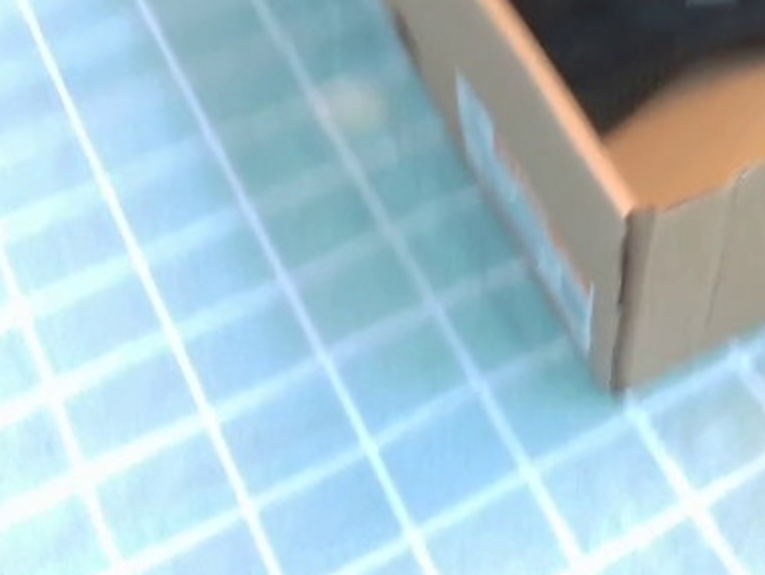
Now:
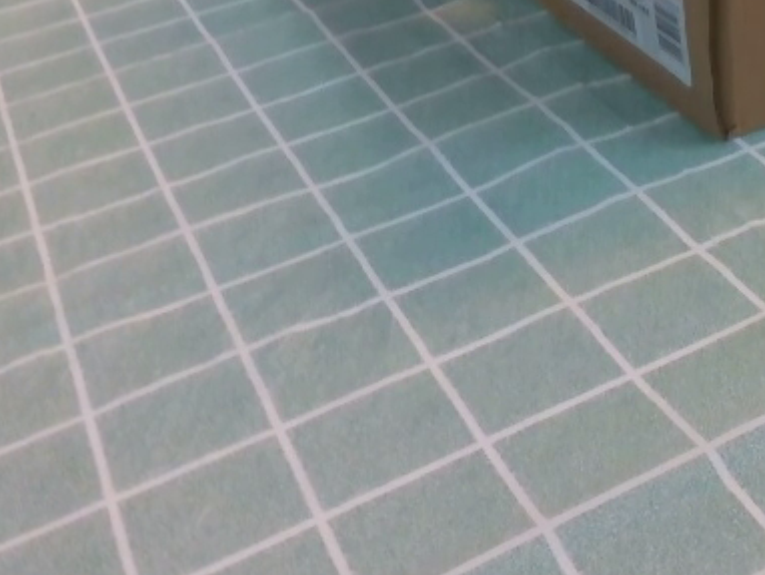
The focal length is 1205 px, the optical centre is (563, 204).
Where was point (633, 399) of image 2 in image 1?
out of view
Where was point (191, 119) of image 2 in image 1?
[65, 262]
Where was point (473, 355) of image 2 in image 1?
out of view
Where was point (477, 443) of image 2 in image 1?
out of view
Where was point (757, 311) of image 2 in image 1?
out of view
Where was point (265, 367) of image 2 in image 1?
out of view
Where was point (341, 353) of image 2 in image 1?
out of view
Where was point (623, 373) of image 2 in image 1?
out of view
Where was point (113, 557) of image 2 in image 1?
out of view
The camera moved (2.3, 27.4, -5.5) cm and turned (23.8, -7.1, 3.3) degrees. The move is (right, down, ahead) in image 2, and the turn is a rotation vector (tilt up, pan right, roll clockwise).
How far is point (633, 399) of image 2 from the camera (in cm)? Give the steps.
Same point in image 1: out of view, so can't triangulate
Depth by eye: about 33.7 cm
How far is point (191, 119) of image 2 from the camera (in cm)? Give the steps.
Same point in image 1: (65, 262)
Lens distortion: small
Without the rotation = (65, 262) rotated by (-23.8, 7.1, -3.3) degrees = (206, 819)
Parallax in y = 819 - 119 = 700 px
Pixels from centre = 819 - 204 = 615 px
Depth = (focal length * move down - pixels from centre * move ahead) / parallax = (1205 * 27.4 - 615 * (-5.5)) / 700 = (33017 - (-3382.5)) / 700 = 36399.5 / 700 = 52.0 cm
